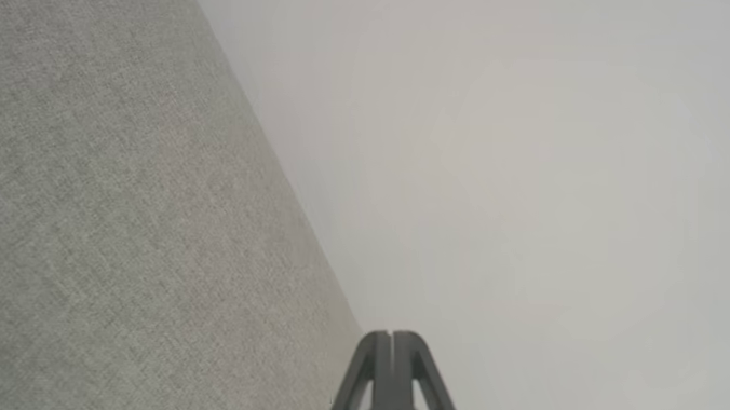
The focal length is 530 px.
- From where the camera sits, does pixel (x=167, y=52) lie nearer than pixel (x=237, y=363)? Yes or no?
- no
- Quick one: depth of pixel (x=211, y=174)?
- roughly 29.9 cm
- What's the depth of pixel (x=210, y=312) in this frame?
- roughly 24.9 cm
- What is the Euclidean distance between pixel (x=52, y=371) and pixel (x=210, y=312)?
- roughly 8.4 cm
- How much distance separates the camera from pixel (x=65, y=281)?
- roughly 18.6 cm
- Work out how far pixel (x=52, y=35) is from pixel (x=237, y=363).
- roughly 16.1 cm
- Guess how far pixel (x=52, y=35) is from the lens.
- roughly 22.7 cm
